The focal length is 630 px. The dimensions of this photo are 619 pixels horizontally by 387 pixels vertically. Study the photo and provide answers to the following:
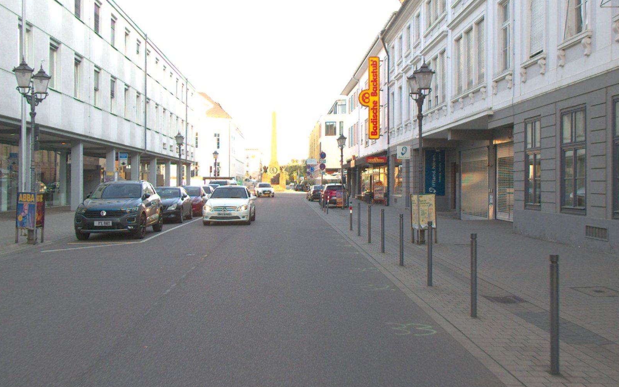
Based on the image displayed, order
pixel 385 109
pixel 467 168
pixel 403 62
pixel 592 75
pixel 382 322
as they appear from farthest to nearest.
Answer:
pixel 385 109 → pixel 403 62 → pixel 467 168 → pixel 592 75 → pixel 382 322

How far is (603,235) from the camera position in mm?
14023

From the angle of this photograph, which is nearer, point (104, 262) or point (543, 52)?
point (104, 262)

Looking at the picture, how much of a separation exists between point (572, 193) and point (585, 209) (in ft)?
3.92

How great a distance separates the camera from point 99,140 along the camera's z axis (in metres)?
34.3

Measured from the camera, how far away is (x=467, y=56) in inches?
982

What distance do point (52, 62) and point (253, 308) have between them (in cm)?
2422

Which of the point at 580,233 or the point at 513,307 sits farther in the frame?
the point at 580,233

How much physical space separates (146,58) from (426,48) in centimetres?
2273

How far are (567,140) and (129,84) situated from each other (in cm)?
3092

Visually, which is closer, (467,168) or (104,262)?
(104,262)

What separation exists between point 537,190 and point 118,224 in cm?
1176

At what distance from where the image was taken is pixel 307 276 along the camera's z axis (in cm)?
1034

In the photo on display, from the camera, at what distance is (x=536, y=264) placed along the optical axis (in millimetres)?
11942

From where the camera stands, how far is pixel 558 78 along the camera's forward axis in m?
16.3

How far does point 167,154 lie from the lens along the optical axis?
176 ft

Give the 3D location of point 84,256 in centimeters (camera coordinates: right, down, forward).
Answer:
(-479, 128, 1331)

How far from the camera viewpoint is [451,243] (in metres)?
16.1

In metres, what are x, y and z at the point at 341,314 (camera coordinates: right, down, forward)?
(0.38, 1.36, 7.47)

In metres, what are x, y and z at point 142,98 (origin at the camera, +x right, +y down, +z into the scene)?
(-11.81, -6.45, 44.15)

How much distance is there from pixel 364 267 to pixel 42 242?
9.34 meters

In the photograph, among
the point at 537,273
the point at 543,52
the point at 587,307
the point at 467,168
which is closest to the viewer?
the point at 587,307

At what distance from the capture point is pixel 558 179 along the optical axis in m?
16.4
